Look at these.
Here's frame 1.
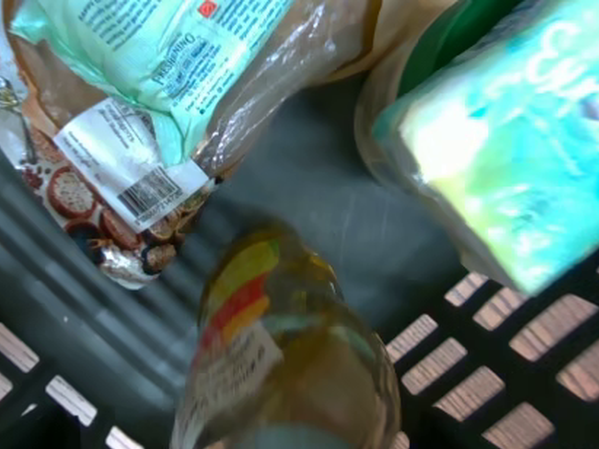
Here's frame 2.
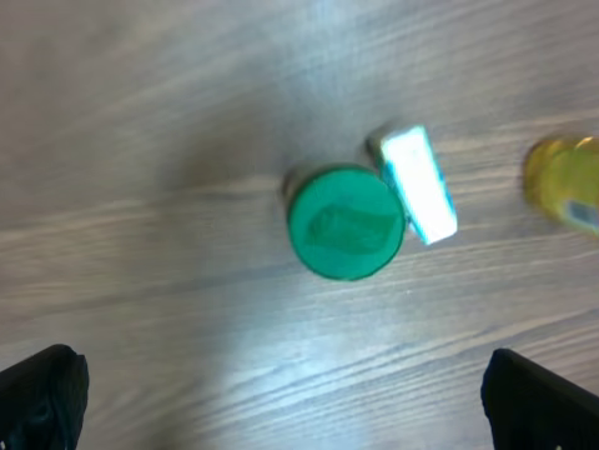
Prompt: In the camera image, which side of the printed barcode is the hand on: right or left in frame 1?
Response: right

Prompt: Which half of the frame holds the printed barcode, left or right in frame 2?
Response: right

